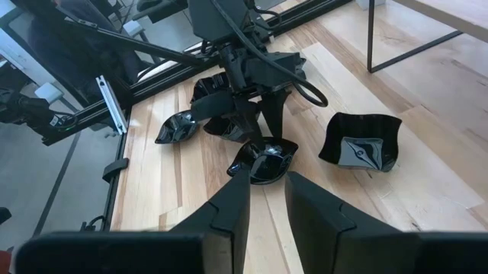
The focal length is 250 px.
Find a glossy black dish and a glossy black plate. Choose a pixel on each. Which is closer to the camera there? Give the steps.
Glossy black dish: at (361, 139), depth ≈ 35.3 cm
Glossy black plate: at (180, 125), depth ≈ 49.6 cm
Comparison: 35.3 < 49.6
Answer: glossy black dish
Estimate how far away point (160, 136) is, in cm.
49.6
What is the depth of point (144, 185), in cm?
45.9
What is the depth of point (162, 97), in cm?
64.5
